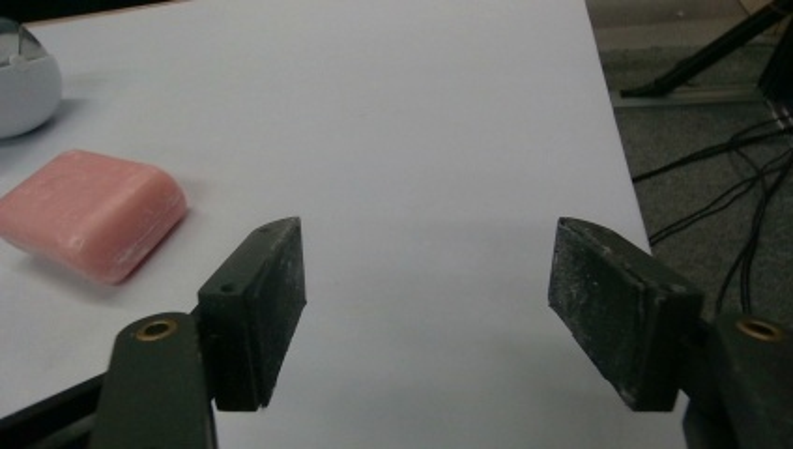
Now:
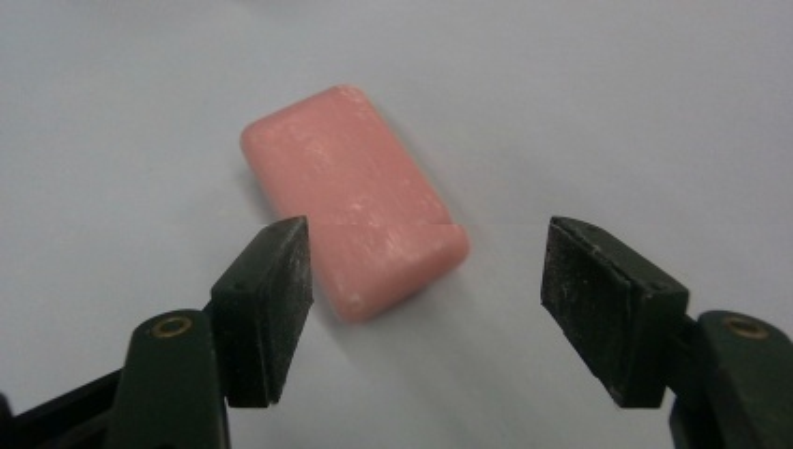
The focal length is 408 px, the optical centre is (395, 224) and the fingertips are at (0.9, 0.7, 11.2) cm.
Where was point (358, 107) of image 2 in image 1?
[74, 155]
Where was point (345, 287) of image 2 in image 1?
[62, 237]
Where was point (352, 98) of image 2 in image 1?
[71, 153]
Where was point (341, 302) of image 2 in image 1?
[64, 250]
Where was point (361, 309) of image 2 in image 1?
[83, 247]
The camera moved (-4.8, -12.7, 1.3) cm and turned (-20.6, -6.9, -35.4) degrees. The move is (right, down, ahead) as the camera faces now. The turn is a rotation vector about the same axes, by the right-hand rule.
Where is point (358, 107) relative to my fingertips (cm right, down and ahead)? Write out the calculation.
Same point in image 1: (74, 155)
Lens distortion: small
Without the rotation = (74, 155) rotated by (20.6, 6.9, 35.4) degrees = (241, -188)
Disparity in y = -188 - 107 = -295 px
Pixels from centre = -188 - 224 = -412 px
Depth = (focal length * move down - pixels from centre * move ahead) / disparity = (408 * (-12.7) - (-412) * 1.3) / (-295) = (-5181.6 - (-535.6)) / (-295) = -4646 / (-295) = 15.7 cm
Right of the camera = (x - centre x) * depth / focal length = (358 - 395) * 15.7 / 408 = -1.4 cm
Down from the camera = (y - centre y) * depth / focal length = (107 - 224) * 15.7 / 408 = -4.5 cm
From the fingertips = (right, down, depth) - fingertips = (-1.4, -4.5, 15.7) - (0.9, 0.7, 11.2) = (-2.3, -5.2, 4.5) cm
Between the fingers? no
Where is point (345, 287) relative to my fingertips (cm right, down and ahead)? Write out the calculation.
Same point in image 1: (62, 237)
Lens distortion: small
Without the rotation = (62, 237) rotated by (20.6, 6.9, 35.4) degrees = (196, -98)
Disparity in y = -98 - 287 = -385 px
Pixels from centre = -98 - 224 = -322 px
Depth = (focal length * move down - pixels from centre * move ahead) / disparity = (408 * (-12.7) - (-322) * 1.3) / (-385) = (-5181.6 - (-418.6)) / (-385) = -4763 / (-385) = 12.4 cm
Right of the camera = (x - centre x) * depth / focal length = (345 - 395) * 12.4 / 408 = -1.5 cm
Down from the camera = (y - centre y) * depth / focal length = (287 - 224) * 12.4 / 408 = 1.9 cm
From the fingertips = (right, down, depth) - fingertips = (-1.5, 1.9, 12.4) - (0.9, 0.7, 11.2) = (-2.4, 1.2, 1.2) cm
Between the fingers? maybe
